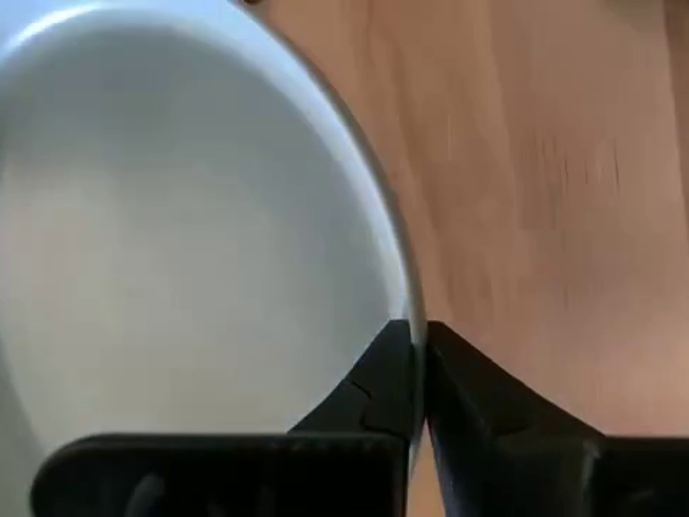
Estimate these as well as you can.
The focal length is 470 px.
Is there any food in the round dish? No, it's empty.
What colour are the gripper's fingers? Black.
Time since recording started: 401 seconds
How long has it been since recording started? 401 seconds.
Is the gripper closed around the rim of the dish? Yes, it is.
In the actual world, the pale plate at (134, 273) is how far from pixel (454, 99)? Answer in a sentence. My estimate is 4.4in.
Taking depth into account, what's the distance between pixel (573, 183) and pixel (13, 132)? Tell me briefly. About 6.7in.
Give me the range from the camera to pixel (399, 263). Tell me briefly. 4.0in.
